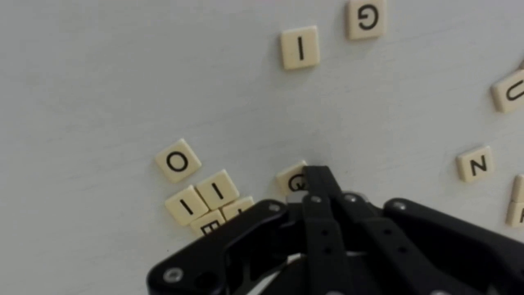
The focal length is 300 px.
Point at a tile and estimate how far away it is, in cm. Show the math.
Position in the image: (299, 39)
Endpoints: (297, 28), (303, 67)
Span in pixels = sqrt((303 - 297)^2 + (67 - 28)^2) = 39 px
Actual span ≈ 1.9 cm
Depth = focal length * actual span / span in pixels = 300 * 1.9 / 39 = 14.6 cm
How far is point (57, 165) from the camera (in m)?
0.156
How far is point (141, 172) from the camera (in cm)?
16.2
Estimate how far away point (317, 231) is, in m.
0.098
